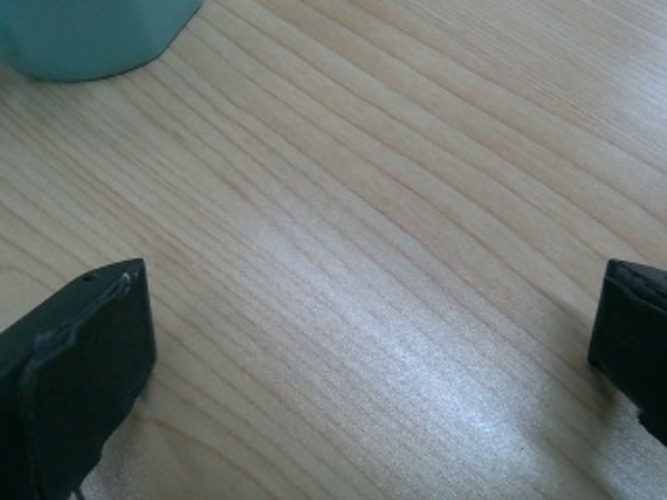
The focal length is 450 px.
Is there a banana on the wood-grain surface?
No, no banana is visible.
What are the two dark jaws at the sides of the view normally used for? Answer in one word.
Gripping
Which has the larger depth value, the spot at pixel <78, 38> or the spot at <144, 382>?
The spot at pixel <78, 38>.
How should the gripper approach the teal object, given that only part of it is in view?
Move the camera to see the whole object before closing the jaws gently around it.
How far does the spot at <563, 236> lie from the point of view of this shot (cm)? Round it.
11 cm.
what depth is the spot at <21, 136> at
Answer in cm. Round it.
12 cm.
